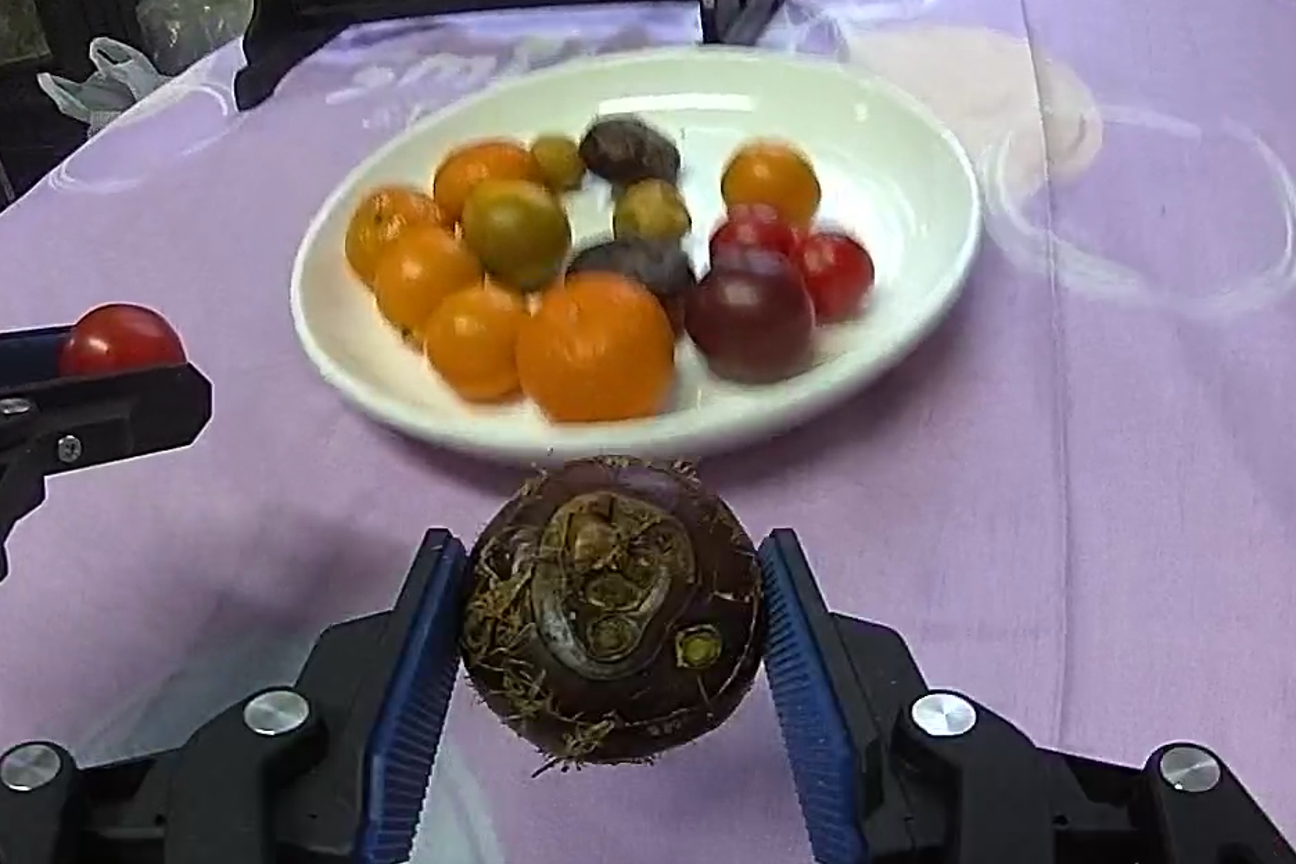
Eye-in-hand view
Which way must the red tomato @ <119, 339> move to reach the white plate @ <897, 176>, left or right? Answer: Right.
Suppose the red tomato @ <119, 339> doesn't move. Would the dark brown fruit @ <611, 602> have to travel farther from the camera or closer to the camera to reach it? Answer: Farther.
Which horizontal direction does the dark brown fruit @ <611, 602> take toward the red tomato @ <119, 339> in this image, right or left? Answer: Left.
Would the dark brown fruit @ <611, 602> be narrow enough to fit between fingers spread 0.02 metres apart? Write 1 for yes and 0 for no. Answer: 0
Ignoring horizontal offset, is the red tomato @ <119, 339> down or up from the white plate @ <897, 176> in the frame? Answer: Down.
